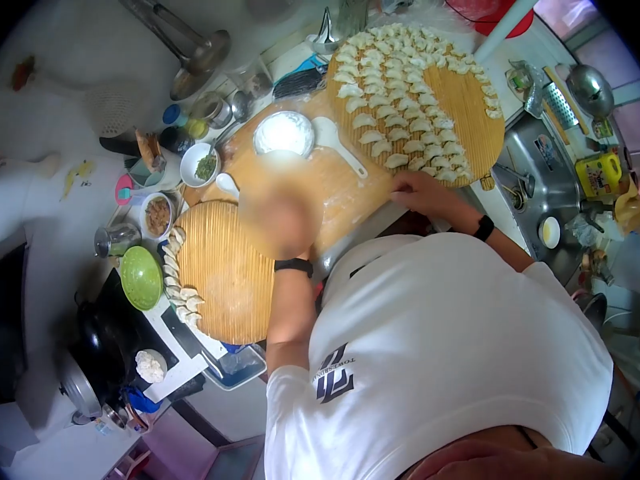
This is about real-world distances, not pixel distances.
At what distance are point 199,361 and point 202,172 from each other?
588 mm

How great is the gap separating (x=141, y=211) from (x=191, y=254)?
22.4cm

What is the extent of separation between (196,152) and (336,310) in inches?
21.43

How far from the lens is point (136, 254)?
0.613 m

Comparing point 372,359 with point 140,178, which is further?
point 140,178

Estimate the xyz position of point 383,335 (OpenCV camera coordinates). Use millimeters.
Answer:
(59, 88, 211)

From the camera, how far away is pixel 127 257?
596 mm

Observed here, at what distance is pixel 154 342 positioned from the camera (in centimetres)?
68.9

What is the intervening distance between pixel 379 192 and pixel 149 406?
1.271 m

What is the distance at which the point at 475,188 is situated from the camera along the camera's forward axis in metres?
0.583

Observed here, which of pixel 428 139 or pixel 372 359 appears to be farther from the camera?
pixel 428 139

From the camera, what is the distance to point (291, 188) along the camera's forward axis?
52.3cm

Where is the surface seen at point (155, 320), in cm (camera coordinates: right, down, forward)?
(-57.4, 27.0, 68.2)

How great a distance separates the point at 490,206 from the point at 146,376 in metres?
1.219

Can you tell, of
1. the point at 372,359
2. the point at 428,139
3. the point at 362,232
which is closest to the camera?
the point at 372,359

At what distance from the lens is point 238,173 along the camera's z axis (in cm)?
58.3

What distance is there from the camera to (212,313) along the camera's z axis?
631mm

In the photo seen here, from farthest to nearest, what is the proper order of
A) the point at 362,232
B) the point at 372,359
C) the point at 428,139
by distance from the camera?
the point at 362,232, the point at 428,139, the point at 372,359

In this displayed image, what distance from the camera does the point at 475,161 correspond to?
1.711ft

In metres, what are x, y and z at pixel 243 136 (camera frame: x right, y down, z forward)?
(-0.198, -0.277, 0.589)

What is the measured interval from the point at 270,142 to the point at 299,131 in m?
0.071

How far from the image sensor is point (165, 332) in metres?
0.681
